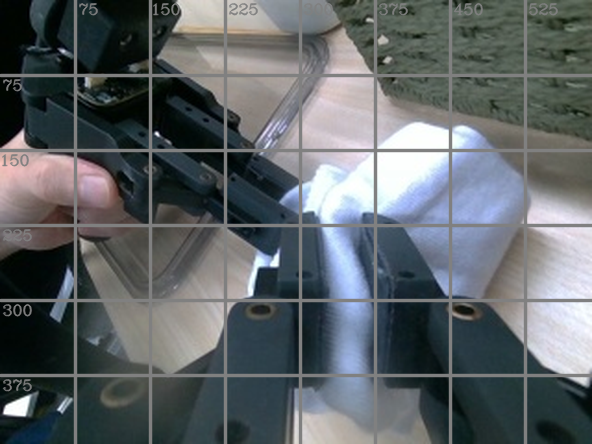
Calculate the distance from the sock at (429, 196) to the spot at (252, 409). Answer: 6.9 centimetres
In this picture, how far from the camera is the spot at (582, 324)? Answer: 11.6 centimetres
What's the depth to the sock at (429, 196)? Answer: 9.8 centimetres
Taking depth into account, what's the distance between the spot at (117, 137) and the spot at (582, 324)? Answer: 17.2 centimetres
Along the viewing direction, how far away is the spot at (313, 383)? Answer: 8.0 centimetres
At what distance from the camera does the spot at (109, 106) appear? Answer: 16.9 centimetres
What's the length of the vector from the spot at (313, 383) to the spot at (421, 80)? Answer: 14.3 centimetres
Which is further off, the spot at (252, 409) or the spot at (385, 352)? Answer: The spot at (385, 352)
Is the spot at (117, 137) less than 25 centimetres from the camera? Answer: Yes
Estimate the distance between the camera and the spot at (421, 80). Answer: 17.4 centimetres
